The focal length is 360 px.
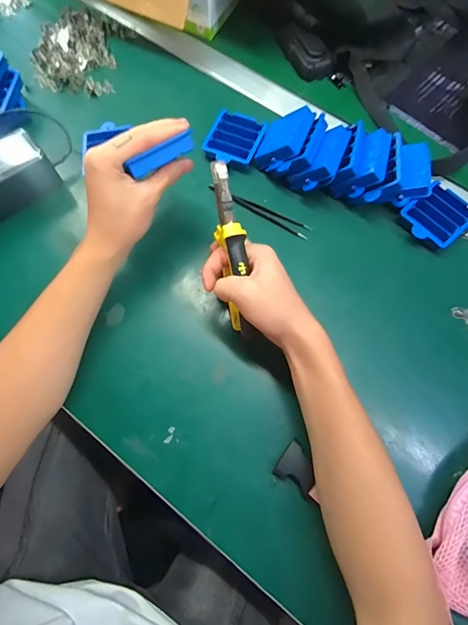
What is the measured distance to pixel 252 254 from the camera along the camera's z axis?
1.083 ft

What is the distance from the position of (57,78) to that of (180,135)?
30.7 centimetres

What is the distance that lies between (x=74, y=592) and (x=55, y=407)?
21.4cm

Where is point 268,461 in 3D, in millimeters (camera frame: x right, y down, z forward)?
(34, 144, 349)

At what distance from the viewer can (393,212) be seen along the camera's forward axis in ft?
1.42

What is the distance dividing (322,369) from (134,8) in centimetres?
53.2

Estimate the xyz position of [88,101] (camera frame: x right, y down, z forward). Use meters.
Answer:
(-0.200, -0.289, 0.493)

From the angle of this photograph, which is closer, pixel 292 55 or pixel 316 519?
pixel 316 519

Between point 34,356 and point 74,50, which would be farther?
point 74,50

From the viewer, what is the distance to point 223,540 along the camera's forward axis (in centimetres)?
32.4

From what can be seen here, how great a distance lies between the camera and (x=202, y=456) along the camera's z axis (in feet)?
1.16

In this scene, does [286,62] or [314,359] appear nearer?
[314,359]

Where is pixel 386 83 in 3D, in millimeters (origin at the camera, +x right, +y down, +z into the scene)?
(209, -314, 494)

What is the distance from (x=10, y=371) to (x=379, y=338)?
366mm

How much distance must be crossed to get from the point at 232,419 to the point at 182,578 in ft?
0.77

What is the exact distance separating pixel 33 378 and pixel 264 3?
683mm

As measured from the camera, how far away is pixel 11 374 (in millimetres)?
313

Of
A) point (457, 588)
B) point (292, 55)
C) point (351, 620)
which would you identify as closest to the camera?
point (351, 620)

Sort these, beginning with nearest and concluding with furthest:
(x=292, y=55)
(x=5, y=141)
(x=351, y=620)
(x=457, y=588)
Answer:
(x=351, y=620) < (x=457, y=588) < (x=5, y=141) < (x=292, y=55)

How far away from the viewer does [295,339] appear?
0.31 m

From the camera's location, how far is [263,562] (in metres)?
0.31

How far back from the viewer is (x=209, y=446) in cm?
35.7

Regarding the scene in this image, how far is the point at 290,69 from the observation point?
1.685ft
